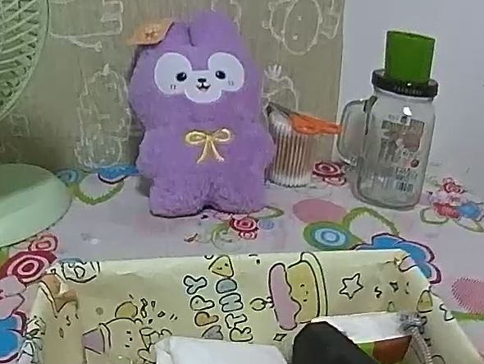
The yellow cartoon-print box near <94, 307> is the destination. Which way should the purple plush be pushed: left or right?

left

Would the purple plush be narrow enough for fingers opened to 20 centimetres?

yes

As seen in the frame, should the yellow cartoon-print box near <94, 307> be carried up or down to reach the purple plush?

up

Okay, so there's the purple plush. Is the yellow cartoon-print box near <94, 307> farther from the camera than that, or closer?

closer

